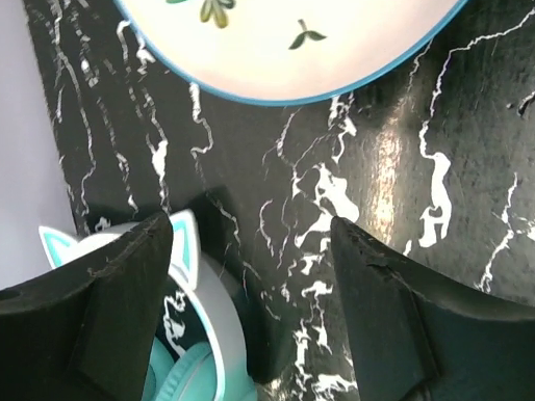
Input: Question for the scene: gripper goes 2 inches ahead in its facing direction — is the white red-speckled plate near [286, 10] still beyond it?
Output: Yes
Input: Left or right: where is the white red-speckled plate relative to the jaws?
Output: right
